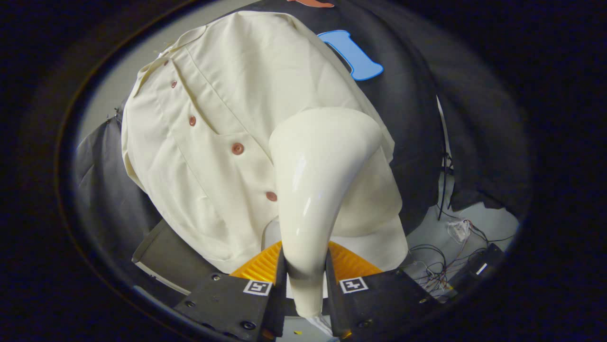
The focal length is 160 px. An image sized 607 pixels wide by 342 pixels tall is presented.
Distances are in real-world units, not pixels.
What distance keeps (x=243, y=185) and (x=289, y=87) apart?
140 mm

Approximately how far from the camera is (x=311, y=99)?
14.3 cm

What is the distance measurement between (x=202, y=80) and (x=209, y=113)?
0.070 metres

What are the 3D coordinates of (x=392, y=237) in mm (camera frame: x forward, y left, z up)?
(220, -148, -119)

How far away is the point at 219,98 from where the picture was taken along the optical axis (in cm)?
14.5

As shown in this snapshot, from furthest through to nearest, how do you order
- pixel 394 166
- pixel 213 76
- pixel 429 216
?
pixel 429 216
pixel 394 166
pixel 213 76

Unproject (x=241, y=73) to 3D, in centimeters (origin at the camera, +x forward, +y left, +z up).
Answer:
(13.2, 7.7, 14.1)

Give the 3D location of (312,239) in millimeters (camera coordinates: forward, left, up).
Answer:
(102, -4, -50)

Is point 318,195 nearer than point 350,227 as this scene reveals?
Yes

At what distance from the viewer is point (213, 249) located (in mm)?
214

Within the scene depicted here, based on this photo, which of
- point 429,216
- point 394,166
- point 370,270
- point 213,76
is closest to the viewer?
point 370,270

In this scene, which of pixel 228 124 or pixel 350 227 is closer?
pixel 228 124

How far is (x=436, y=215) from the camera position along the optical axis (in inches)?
31.41

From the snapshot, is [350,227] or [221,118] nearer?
[221,118]

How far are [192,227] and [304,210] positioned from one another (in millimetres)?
224

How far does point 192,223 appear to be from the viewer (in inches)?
7.65

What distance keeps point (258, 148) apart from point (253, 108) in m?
0.054

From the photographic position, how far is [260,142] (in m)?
0.166

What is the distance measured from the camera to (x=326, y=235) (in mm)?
106

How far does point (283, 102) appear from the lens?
14.9 centimetres

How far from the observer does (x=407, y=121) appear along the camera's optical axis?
1.405 ft

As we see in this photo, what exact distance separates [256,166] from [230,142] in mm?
46

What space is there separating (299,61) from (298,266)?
0.226 metres
